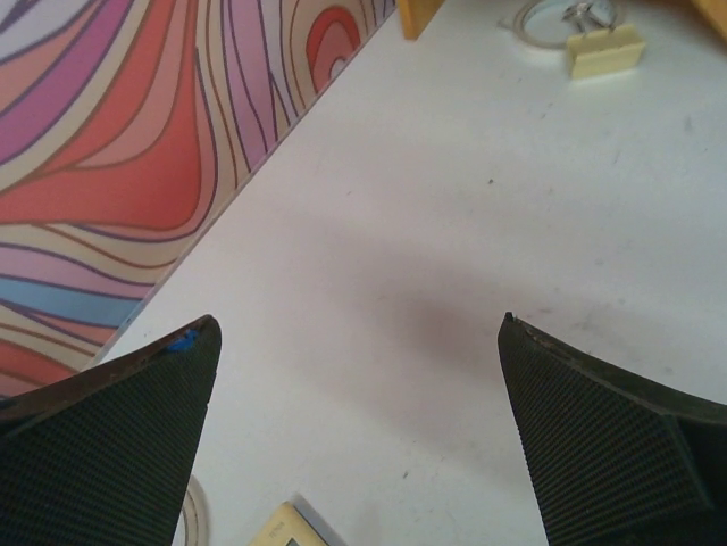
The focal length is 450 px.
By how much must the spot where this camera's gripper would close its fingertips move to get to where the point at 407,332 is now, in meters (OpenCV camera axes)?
(0.030, 0.021, 0.140)

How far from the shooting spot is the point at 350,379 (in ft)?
0.927

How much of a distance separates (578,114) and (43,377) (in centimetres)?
48.9

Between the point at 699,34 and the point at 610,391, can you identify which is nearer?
the point at 610,391

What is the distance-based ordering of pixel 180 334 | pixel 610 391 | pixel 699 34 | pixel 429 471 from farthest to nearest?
1. pixel 699 34
2. pixel 429 471
3. pixel 180 334
4. pixel 610 391

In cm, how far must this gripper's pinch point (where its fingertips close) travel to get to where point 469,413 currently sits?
13.8

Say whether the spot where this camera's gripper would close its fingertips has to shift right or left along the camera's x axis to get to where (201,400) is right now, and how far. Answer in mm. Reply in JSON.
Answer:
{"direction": "left", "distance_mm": 46}

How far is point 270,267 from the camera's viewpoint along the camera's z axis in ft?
1.130

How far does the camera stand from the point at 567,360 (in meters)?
0.105

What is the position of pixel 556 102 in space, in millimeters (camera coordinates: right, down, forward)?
(157, -138, 361)

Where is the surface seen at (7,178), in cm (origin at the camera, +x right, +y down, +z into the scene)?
(-24.4, -6.5, 30.2)

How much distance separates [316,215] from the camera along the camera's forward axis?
0.361 metres

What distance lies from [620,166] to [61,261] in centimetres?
43.0

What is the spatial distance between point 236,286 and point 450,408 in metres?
0.184

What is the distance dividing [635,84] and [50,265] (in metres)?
0.483

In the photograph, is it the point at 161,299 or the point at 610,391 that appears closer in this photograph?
the point at 610,391

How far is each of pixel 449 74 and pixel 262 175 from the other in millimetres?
195

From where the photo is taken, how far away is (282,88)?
1.559 feet

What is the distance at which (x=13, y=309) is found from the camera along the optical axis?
1.098 ft

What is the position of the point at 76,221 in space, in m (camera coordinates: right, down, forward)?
(-0.228, -0.041, 0.351)

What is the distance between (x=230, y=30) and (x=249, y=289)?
0.790ft

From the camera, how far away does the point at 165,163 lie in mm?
395

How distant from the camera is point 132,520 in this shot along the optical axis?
0.092 meters

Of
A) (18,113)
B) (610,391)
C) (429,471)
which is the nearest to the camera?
(610,391)

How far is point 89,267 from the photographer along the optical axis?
1.220 feet

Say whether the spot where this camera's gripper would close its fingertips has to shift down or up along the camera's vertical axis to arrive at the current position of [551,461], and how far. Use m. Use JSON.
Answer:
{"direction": "down", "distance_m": 0.029}
